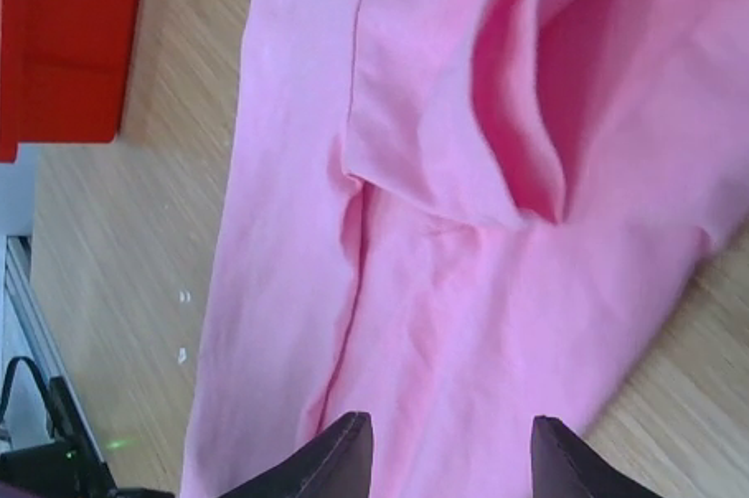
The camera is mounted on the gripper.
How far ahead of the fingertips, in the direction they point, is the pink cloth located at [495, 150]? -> about 91 millimetres
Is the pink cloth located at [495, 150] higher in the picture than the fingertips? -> yes
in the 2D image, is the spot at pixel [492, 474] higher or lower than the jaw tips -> lower
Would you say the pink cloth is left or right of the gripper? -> right
